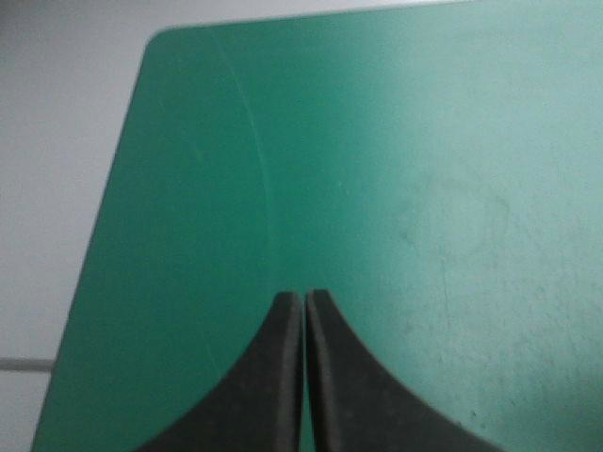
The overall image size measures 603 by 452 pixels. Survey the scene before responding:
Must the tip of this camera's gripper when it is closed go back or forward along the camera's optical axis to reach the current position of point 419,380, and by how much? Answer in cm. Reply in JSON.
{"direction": "forward", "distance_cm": 25.6}

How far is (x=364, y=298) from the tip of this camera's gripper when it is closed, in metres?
0.30

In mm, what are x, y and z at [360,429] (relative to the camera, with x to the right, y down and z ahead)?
(8, 30, 62)

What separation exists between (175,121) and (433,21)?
0.31 m

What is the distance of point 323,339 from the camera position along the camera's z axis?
0.297 feet

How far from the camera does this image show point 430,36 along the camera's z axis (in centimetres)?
51.4

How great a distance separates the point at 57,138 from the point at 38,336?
239mm

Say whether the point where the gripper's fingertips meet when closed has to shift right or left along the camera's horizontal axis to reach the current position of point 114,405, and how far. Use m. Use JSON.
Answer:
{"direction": "left", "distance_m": 0.163}

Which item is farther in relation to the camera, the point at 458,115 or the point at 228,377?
the point at 458,115

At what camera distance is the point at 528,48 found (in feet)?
1.59

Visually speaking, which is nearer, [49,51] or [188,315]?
[188,315]

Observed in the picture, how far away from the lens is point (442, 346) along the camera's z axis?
0.38 m

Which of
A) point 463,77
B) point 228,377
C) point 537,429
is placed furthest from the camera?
point 463,77

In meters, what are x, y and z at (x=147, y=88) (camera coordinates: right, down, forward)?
(-0.179, -0.137, 0.559)

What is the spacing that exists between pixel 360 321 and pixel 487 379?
107 mm

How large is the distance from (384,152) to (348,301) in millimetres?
154

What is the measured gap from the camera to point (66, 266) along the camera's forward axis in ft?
1.61

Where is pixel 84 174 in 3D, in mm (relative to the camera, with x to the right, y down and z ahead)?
(-245, -33, 539)

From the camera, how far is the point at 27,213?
1.746ft

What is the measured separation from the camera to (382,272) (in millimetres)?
416

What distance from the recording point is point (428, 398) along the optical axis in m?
0.37

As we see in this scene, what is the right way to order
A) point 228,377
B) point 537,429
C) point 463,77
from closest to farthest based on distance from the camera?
1. point 228,377
2. point 537,429
3. point 463,77

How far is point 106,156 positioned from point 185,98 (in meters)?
0.11

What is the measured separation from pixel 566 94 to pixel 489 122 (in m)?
0.08

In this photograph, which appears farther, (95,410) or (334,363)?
(95,410)

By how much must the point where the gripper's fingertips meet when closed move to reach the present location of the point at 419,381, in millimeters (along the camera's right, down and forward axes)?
(96, 112, 256)

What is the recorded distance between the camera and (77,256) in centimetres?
49.3
